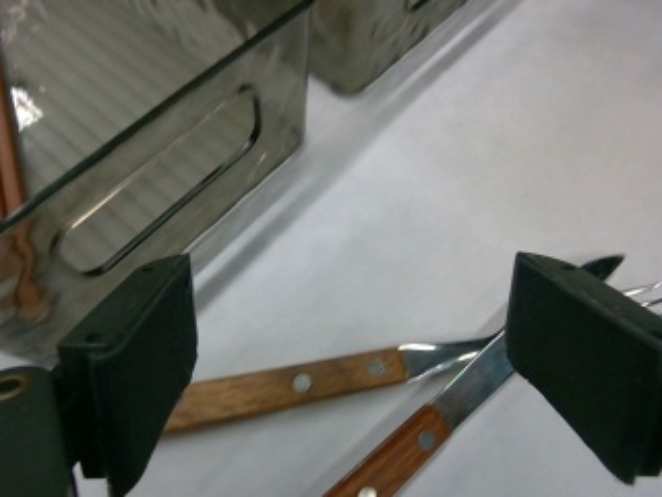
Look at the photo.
Can you tell how far the spot at pixel (x=65, y=249) is from the camera? Reply in plain English.
The depth is 12.7 centimeters.
Between the spot at pixel (x=638, y=92) and the spot at pixel (x=561, y=460), which is further from where the shot was taken? Reply in plain English.
The farther one is the spot at pixel (x=638, y=92).
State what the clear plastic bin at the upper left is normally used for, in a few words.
Storing and organizing items
Figure out whether the spot at pixel (x=296, y=228) or the fork near (x=313, y=379) is nearer the camera. Reply in plain English.
The fork near (x=313, y=379).
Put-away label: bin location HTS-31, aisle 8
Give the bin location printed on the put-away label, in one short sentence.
The bin location is HTS-31.
Where along the depth axis is the spot at pixel (x=311, y=394), counting from the camera? Reply in plain English.
15.7 centimeters or so.
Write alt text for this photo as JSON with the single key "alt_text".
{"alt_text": "Open black gripper jaws over a wooden-handled knife and fork crossed on a white surface, beside clear plastic bins"}
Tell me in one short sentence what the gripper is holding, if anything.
The gripper's jaws are open and it isn't holding anything.
